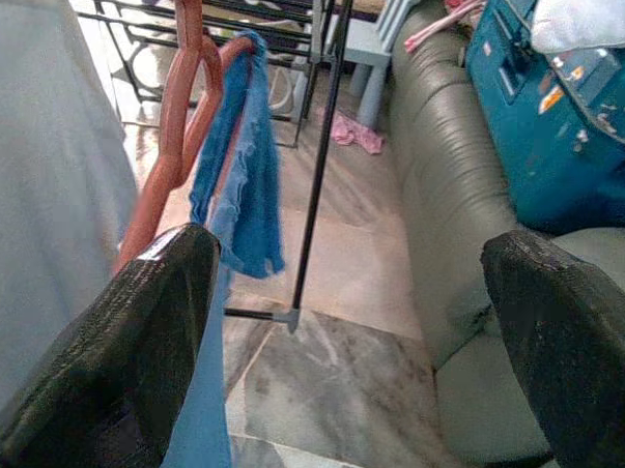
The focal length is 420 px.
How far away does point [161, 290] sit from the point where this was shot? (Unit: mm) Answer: It's about 70 mm away.
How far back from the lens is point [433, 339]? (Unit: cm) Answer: It's about 85.8 cm away.
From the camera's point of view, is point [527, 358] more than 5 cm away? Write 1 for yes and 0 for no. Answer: 1
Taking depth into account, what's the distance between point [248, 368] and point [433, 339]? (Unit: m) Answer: Approximately 0.387 m.
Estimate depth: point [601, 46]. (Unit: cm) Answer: I'd say 46.5 cm.
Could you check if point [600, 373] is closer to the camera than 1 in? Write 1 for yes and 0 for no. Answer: 0
